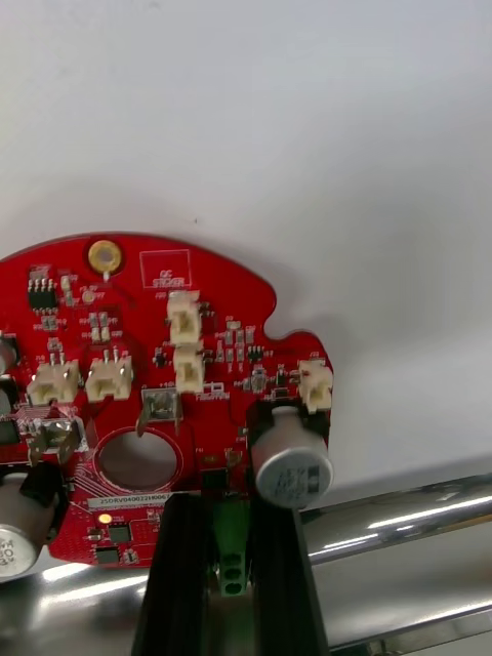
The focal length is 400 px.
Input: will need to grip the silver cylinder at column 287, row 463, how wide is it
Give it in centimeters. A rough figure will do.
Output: 2 centimetres
